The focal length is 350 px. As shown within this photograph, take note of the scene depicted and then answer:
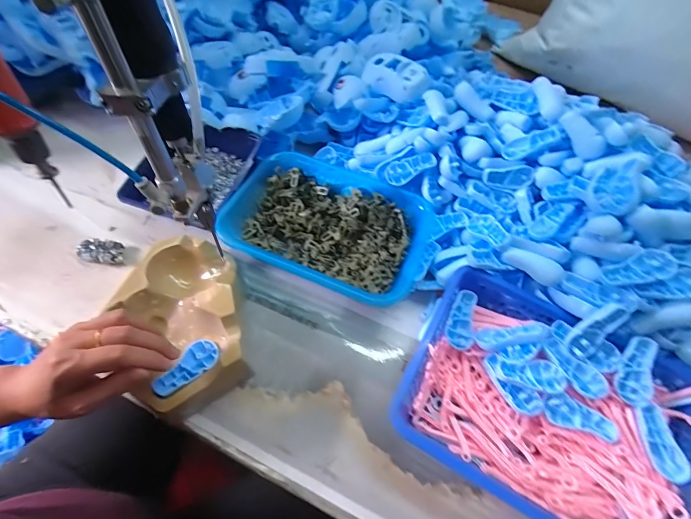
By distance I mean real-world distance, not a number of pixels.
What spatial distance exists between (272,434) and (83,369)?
0.609ft

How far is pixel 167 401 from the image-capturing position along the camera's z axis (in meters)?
0.350

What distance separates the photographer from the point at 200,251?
1.455ft

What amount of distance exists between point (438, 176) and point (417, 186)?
0.033 metres

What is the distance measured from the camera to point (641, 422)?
0.355 m

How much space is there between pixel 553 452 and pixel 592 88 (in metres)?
0.638

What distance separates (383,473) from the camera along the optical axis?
0.358 m

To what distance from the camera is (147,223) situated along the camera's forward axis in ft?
1.701

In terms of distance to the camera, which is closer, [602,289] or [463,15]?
[602,289]

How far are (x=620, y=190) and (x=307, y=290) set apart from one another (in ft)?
1.287

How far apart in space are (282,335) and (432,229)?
9.71 inches

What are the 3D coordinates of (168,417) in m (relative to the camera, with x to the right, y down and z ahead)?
(-0.187, 0.167, 0.371)

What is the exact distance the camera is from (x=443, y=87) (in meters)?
0.587

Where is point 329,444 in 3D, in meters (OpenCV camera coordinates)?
(-0.017, 0.193, 0.366)

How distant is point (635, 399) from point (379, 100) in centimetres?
49.3

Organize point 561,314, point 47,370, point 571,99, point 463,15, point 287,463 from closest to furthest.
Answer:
point 47,370 < point 287,463 < point 561,314 < point 571,99 < point 463,15

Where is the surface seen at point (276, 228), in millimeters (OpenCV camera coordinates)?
(-97, -44, 490)

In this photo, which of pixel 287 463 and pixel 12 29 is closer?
pixel 287 463

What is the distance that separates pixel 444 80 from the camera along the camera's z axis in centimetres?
58.3

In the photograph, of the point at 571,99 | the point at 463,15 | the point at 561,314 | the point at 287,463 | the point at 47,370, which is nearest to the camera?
the point at 47,370

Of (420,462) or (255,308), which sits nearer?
(420,462)

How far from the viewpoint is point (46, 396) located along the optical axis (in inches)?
11.19

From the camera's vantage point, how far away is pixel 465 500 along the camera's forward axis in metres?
0.349
